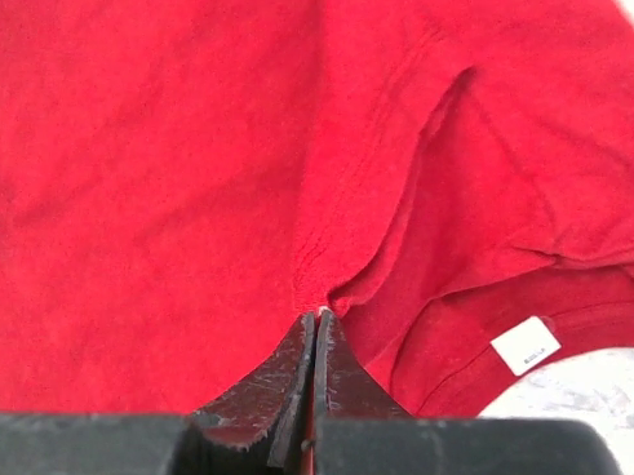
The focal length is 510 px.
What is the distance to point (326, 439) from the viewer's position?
0.106 feet

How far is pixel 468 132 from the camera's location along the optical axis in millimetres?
250

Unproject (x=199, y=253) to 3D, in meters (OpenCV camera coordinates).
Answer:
(-0.064, 0.009, 0.279)

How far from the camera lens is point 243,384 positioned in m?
0.093

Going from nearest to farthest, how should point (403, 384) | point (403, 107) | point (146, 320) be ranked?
point (403, 107) < point (403, 384) < point (146, 320)

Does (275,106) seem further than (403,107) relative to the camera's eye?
Yes

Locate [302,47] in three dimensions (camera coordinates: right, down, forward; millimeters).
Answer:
(-7, -97, 263)

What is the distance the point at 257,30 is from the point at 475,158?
0.129 metres

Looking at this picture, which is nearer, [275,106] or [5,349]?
[275,106]

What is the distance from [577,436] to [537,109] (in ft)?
0.802

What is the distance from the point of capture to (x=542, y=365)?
0.256m

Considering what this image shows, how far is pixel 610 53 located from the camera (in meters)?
0.239

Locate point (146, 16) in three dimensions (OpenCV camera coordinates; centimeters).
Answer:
(-8.9, -11.6, 27.3)

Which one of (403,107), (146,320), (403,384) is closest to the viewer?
(403,107)

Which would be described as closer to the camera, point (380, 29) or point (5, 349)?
point (380, 29)

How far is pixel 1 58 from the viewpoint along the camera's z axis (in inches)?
11.28

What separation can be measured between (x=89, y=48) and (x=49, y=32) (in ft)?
0.079

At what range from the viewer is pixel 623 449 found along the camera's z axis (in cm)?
25.5

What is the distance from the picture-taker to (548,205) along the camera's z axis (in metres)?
0.246

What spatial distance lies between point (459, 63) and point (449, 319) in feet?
0.412

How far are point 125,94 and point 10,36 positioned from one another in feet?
0.237

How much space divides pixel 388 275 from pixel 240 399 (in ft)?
0.513

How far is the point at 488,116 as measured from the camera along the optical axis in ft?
0.815
